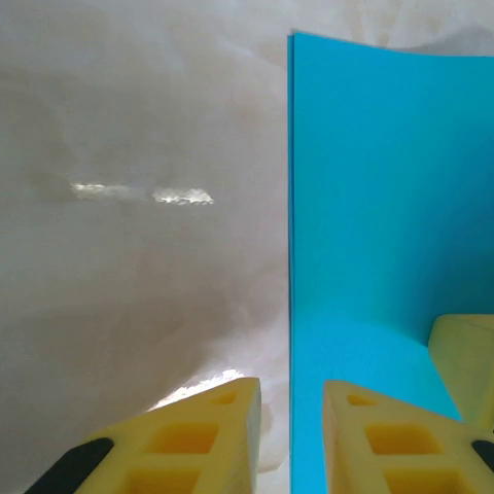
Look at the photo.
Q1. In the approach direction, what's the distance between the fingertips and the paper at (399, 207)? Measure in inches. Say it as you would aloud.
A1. two inches

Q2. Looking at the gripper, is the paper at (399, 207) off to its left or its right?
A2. right

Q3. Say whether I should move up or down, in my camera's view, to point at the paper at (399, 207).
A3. up

